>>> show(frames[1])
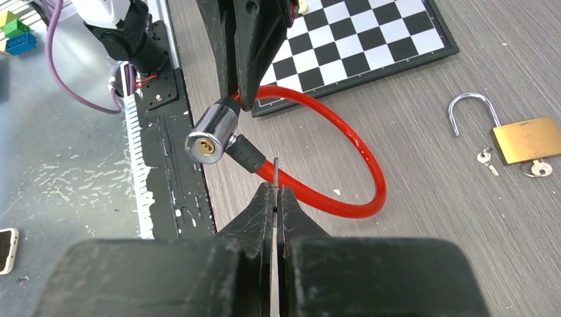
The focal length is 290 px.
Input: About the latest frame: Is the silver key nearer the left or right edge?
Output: Right
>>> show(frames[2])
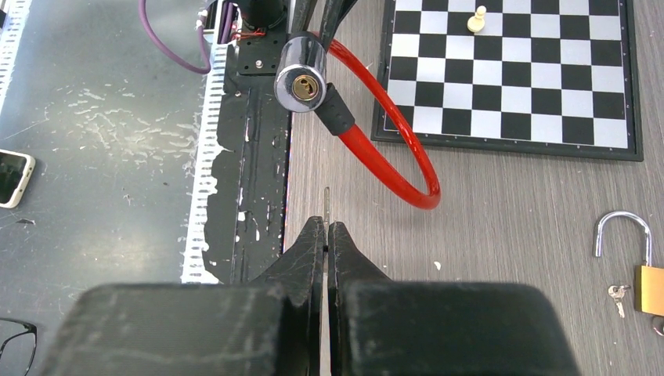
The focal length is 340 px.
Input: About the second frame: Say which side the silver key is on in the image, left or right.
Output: Right
